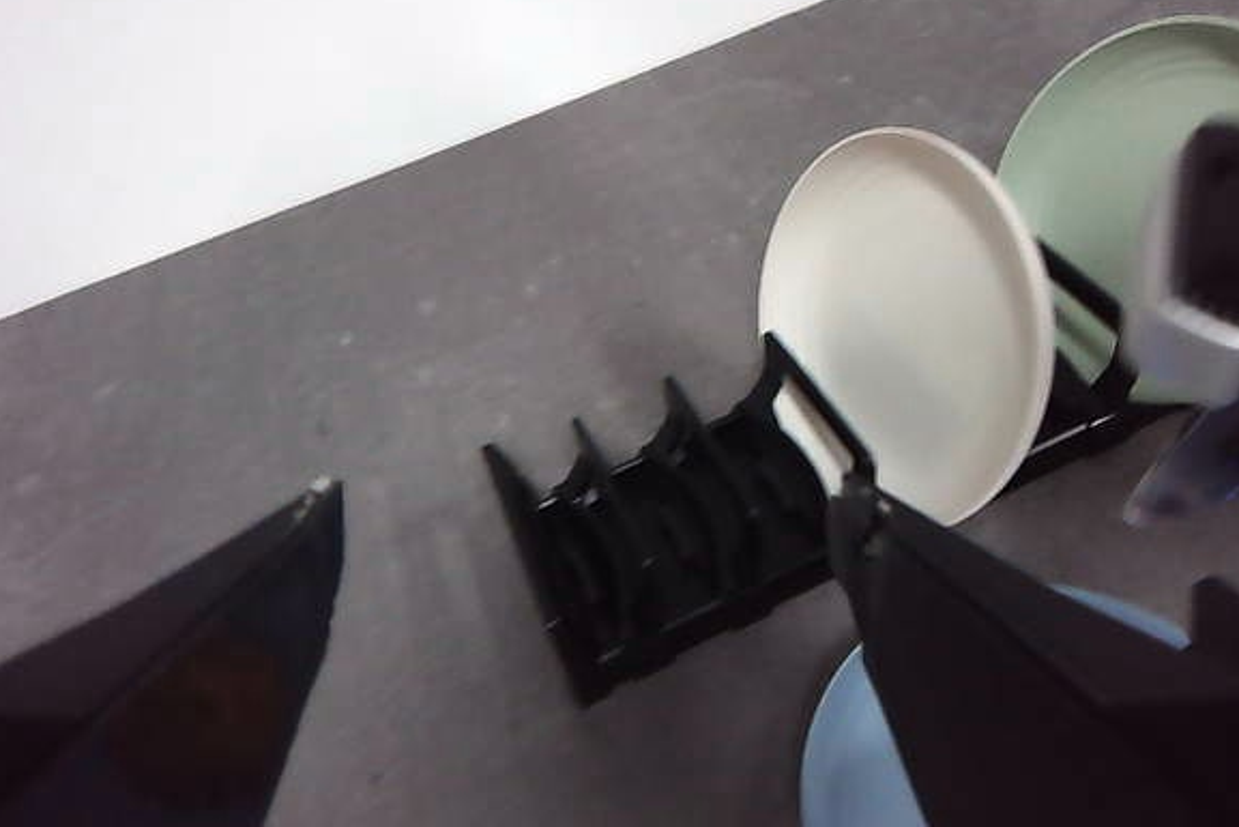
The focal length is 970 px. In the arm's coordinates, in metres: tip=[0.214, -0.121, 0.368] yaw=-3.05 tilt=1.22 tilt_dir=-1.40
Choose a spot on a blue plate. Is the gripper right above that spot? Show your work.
Blue plate: at (853, 765)
Where the gripper would land: below the picture
Gap right in the picture ≈ 0.048 m
Gap up in the picture ≈ 0.114 m
Picture right, in the arm's axes = (cos(yaw), sin(yaw)) = (cos(-3.05), sin(-3.05)) = (-0.996, -0.091)
Picture up, in the arm's axes = (-sin(yaw), cos(yaw)) = (0.091, -0.996)
Move = gap right × picture right + gap up × picture up = 0.048 × (-0.996, -0.091) + 0.114 × (0.091, -0.996) = (-0.037, -0.118) m
Goal = tip + move = (0.214, -0.121) + (-0.037, -0.118) = (0.177, -0.239) m
Distance to move = √((-0.037)² + (-0.118)²) = 0.124 m
Lined up (within 0.02 m)? 0.124 ≥ 0.02, so no
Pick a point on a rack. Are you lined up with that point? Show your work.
Rack: at (660, 548)
Where the gripper would land: below the picture
Gap right in the picture ≈ -0.032 m
Gap up in the picture ≈ 0.232 m
Picture right, in the arm's axes = (cos(yaw), sin(yaw)) = (cos(-3.05), sin(-3.05)) = (-0.996, -0.091)
Picture up, in the arm's axes = (-sin(yaw), cos(yaw)) = (0.091, -0.996)
Move = gap right × picture right + gap up × picture up = -0.032 × (-0.996, -0.091) + 0.232 × (0.091, -0.996) = (0.053, -0.228) m
Goal = tip + move = (0.214, -0.121) + (0.053, -0.228) = (0.267, -0.349) m
Distance to move = √(0.053² + (-0.228)²) = 0.234 m
Lined up (within 0.02 m)? 0.234 ≥ 0.02, so no
